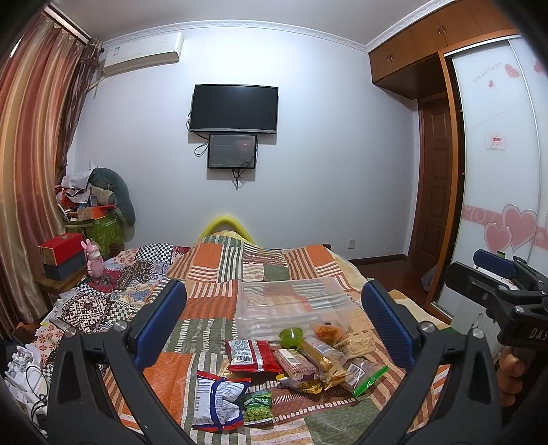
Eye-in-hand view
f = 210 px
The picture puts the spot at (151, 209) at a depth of 1.63 metres.
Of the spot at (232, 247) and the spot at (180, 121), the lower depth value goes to the spot at (232, 247).
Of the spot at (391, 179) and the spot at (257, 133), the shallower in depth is the spot at (257, 133).
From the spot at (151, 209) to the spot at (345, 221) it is 1.86 metres.
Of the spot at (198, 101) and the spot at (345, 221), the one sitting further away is the spot at (345, 221).
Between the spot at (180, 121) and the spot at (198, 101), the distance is 0.24 metres.
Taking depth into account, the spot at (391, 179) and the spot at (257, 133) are 1.52 metres apart.
